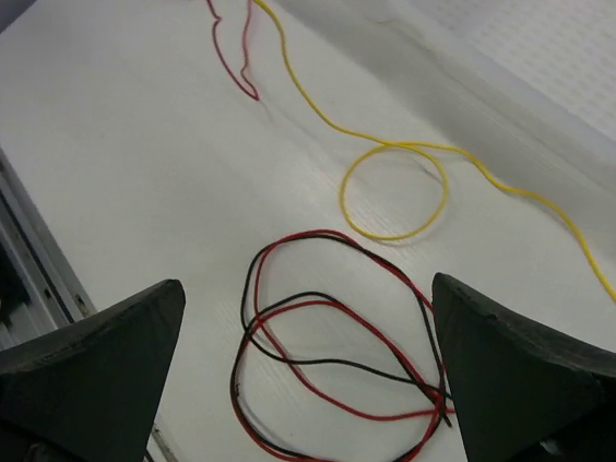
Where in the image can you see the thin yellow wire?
(392,235)

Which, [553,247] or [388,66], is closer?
[553,247]

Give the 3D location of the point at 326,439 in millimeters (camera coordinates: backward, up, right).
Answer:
(-340, -165, 14)

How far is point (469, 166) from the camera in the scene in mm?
363

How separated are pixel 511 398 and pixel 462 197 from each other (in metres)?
0.292

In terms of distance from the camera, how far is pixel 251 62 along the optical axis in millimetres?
453

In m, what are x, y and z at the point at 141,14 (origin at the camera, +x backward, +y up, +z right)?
(-0.516, 0.258, -0.199)

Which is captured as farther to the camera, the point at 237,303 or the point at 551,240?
the point at 237,303

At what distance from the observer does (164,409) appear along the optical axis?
0.384 metres

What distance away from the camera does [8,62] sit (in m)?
0.558

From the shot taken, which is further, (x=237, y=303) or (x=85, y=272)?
(x=85, y=272)

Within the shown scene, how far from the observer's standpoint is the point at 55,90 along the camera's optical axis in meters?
0.523

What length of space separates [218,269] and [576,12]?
391mm

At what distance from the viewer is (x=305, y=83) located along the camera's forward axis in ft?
1.406

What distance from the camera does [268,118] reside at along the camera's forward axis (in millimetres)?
430

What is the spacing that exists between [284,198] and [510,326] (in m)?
0.319

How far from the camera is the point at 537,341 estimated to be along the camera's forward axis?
8.6 cm

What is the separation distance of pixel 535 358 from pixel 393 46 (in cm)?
39.3
